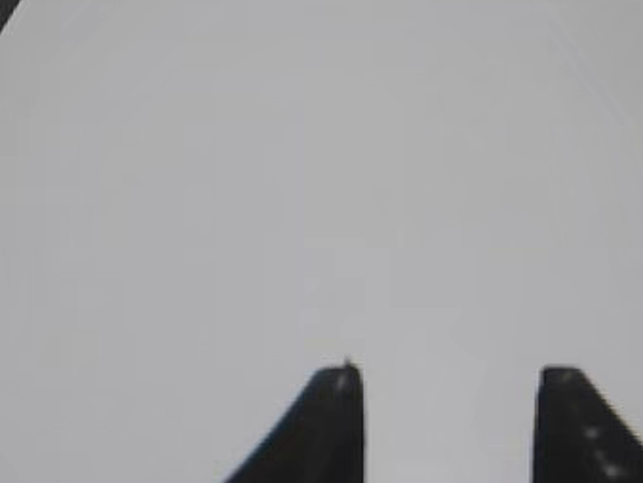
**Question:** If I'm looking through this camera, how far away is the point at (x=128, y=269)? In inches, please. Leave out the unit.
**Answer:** 17.2

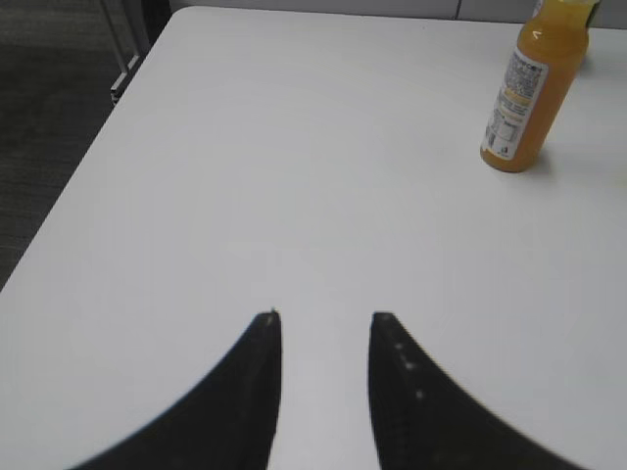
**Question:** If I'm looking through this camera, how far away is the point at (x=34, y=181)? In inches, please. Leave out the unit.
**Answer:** 53.6

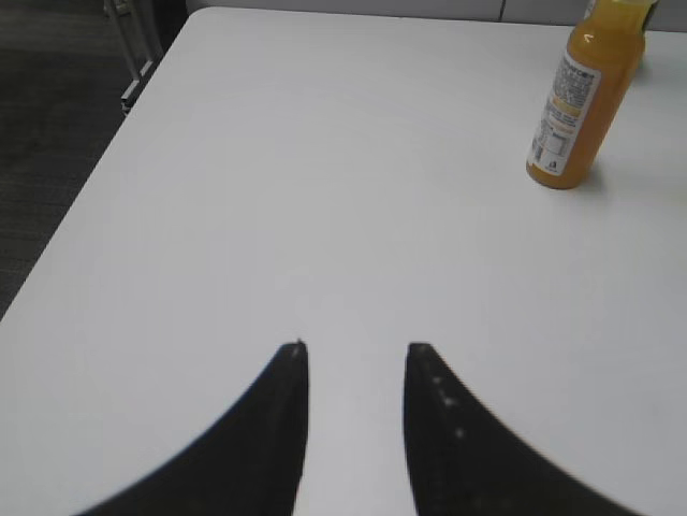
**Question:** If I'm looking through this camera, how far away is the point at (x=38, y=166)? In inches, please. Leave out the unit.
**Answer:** 57.0

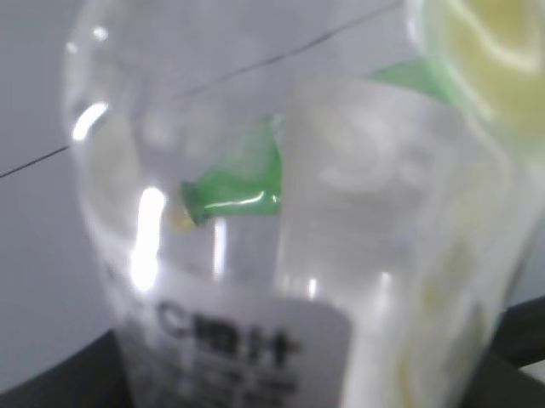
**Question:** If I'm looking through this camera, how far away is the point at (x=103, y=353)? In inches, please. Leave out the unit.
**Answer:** 3.0

